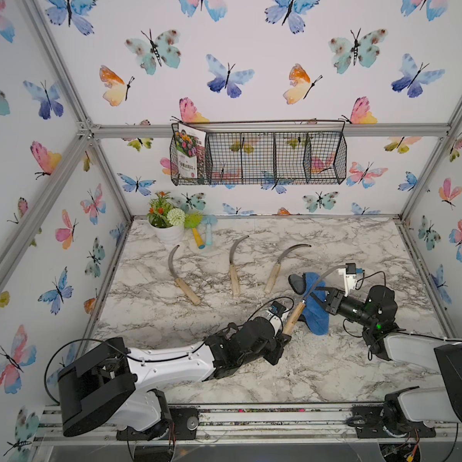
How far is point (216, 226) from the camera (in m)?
1.209
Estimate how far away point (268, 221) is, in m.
1.224
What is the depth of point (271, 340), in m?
0.619
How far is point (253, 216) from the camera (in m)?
1.269
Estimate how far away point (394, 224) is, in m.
1.208
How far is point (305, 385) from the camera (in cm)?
81.7
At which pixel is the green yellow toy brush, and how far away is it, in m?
(193, 221), 1.201 m
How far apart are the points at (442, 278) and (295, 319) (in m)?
0.619
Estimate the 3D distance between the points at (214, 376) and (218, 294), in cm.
42.6
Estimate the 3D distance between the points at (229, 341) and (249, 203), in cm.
70.8
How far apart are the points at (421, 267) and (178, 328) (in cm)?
92.6
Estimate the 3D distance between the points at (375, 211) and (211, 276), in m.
0.763
